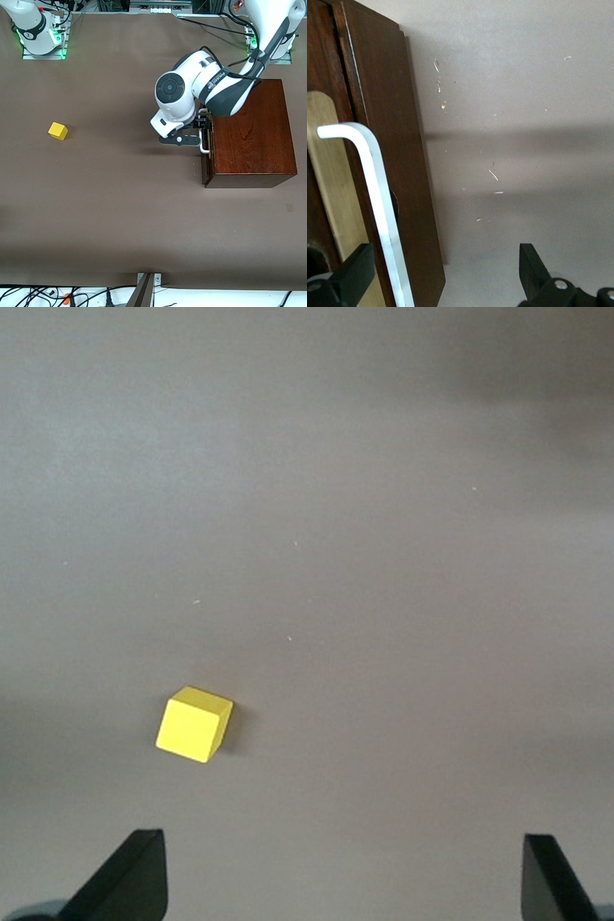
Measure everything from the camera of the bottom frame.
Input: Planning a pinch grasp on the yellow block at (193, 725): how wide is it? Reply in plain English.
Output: The span of the yellow block at (193, 725) from edge to edge is 6 cm.
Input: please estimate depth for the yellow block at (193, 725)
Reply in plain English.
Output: The estimated depth of the yellow block at (193, 725) from the camera is 55 cm.
